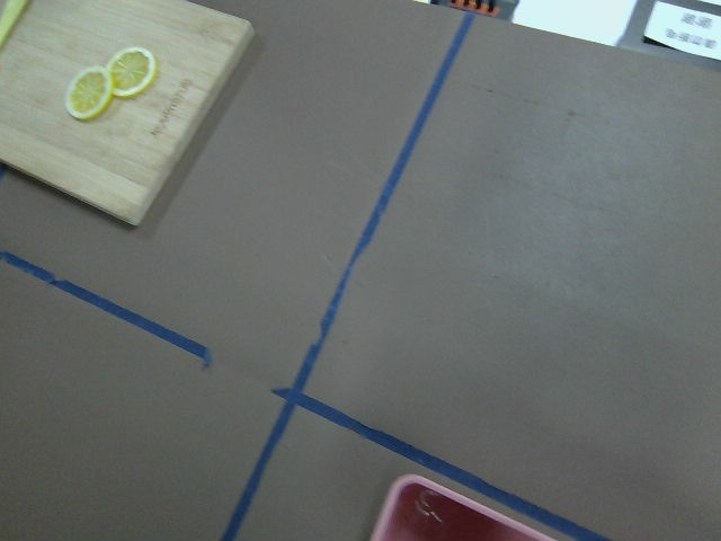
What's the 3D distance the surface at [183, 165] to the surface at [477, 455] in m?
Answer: ~0.381 m
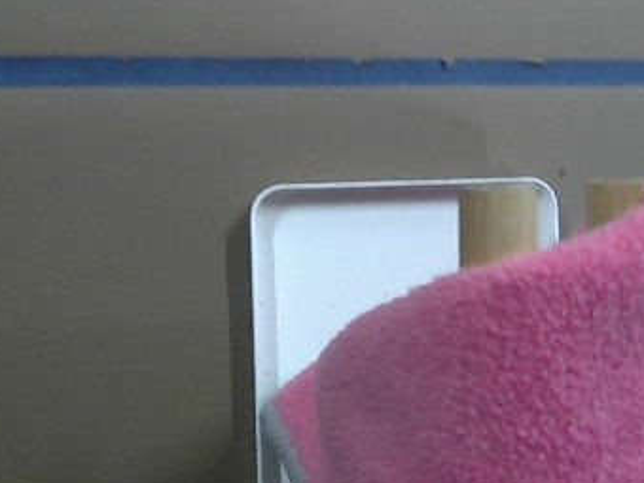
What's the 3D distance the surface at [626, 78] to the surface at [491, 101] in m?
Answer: ~0.054 m
